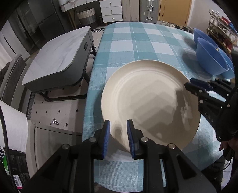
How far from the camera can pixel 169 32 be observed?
0.321 meters

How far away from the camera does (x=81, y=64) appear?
0.500m

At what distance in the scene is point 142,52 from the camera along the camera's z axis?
0.252 m

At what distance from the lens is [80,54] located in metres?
0.479

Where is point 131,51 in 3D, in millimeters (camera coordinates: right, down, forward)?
(41, -148, 255)

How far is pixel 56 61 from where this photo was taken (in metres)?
0.417

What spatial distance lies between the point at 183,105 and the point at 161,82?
70mm

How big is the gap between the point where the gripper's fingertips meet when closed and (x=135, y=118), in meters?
0.038

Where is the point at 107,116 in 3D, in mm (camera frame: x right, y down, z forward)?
(-18, 28, 143)

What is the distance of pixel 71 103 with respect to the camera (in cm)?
67.7

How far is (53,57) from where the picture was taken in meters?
0.445

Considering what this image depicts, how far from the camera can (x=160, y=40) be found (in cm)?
28.3

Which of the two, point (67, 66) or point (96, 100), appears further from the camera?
point (67, 66)

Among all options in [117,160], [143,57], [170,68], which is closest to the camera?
[117,160]

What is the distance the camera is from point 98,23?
1.237 m

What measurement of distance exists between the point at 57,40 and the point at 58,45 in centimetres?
16.4

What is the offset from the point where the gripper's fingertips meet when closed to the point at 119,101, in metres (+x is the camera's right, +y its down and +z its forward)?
(0.002, -0.028, 0.035)

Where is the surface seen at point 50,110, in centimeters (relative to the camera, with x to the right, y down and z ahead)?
(-62.6, 11.2, 66.7)

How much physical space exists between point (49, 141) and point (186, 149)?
1.145 feet

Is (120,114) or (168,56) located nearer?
(120,114)

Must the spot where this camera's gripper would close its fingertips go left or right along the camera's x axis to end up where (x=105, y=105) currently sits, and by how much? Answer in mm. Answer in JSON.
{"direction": "left", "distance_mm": 20}

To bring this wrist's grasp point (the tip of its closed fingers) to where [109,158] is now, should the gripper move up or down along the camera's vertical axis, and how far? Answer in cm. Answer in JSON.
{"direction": "down", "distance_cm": 7.7}

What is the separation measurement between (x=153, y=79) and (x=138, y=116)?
8.7cm

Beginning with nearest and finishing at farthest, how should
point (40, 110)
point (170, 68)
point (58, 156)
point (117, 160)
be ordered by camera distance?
point (58, 156) < point (117, 160) < point (170, 68) < point (40, 110)

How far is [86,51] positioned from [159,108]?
639mm

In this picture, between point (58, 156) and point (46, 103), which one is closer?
point (58, 156)

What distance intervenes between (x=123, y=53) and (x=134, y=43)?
7.5 cm
